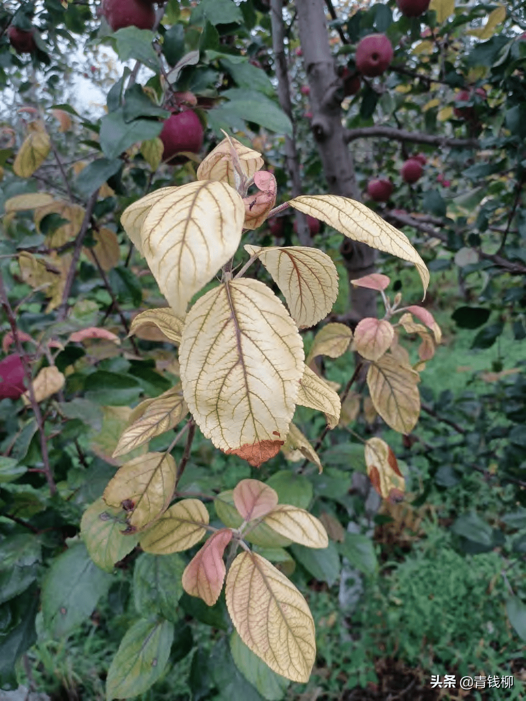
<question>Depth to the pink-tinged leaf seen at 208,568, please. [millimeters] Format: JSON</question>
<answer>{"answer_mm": 496}</answer>
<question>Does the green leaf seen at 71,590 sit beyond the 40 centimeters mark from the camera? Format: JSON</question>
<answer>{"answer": true}</answer>
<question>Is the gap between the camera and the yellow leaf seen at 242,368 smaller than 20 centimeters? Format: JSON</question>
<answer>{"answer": false}</answer>
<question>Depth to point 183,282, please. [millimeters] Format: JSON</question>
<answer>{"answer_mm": 353}</answer>
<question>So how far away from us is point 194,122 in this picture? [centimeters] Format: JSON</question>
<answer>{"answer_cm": 79}</answer>
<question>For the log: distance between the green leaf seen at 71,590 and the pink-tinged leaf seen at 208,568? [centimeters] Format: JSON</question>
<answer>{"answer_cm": 16}</answer>
